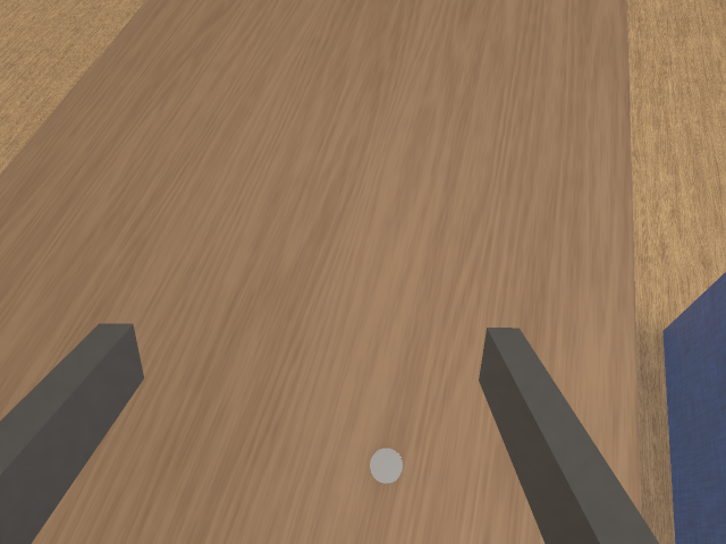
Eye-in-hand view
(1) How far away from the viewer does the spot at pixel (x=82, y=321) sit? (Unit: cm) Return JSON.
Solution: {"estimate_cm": 40.2}
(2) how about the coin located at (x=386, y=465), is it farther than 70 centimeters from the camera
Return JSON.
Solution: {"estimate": false}
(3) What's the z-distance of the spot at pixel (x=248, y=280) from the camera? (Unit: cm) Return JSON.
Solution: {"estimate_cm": 40.0}
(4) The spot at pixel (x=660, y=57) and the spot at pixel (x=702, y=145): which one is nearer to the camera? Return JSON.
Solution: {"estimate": "spot at pixel (x=702, y=145)"}
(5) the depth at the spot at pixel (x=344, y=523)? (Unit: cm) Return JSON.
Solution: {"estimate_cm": 29.3}
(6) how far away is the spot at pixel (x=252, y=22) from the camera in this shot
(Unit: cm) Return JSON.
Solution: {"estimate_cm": 61.5}
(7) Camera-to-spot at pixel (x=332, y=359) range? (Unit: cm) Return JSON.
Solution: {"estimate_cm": 35.1}
